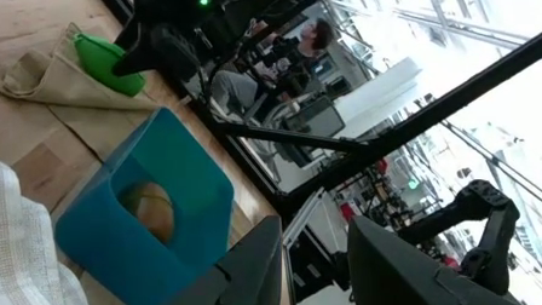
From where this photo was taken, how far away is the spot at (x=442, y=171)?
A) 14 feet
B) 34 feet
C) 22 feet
A

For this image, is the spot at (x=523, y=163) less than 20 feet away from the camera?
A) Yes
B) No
A

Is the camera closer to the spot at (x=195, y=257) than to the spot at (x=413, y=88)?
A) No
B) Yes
B

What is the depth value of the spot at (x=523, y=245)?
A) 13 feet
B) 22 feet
A

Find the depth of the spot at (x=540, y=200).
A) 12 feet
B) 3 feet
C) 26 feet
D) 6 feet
A

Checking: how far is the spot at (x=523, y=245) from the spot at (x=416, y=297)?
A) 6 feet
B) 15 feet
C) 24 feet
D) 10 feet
B

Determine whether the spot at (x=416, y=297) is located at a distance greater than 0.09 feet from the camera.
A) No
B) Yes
B

